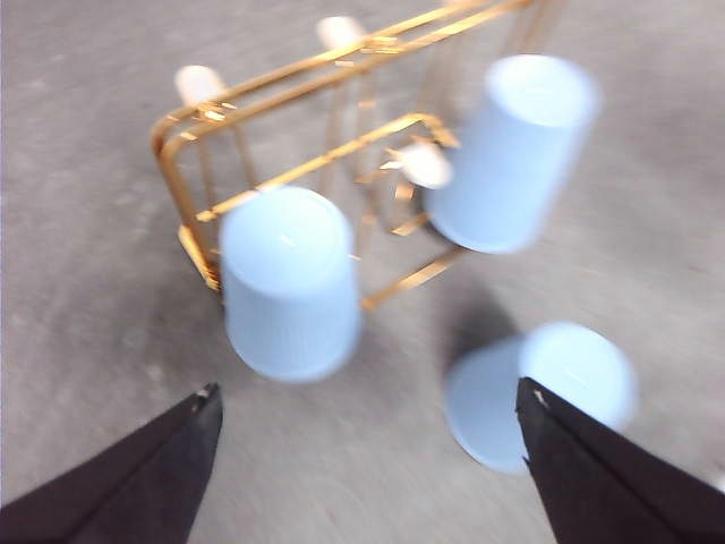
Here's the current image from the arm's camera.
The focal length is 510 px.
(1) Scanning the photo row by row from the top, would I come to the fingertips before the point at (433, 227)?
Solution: No.
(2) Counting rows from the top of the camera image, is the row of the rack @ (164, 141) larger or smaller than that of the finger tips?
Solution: The row number is smaller for the rack @ (164, 141).
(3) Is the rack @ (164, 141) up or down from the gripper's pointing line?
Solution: It's up.
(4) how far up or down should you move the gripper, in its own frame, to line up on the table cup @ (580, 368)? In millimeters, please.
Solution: Move 58 millimeters down.
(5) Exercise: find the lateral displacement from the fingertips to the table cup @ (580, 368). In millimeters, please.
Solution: About 99 millimeters right.
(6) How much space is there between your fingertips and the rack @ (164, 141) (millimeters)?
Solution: approx 163 millimeters
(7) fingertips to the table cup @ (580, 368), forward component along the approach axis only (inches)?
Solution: Roughly 4.3 inches.
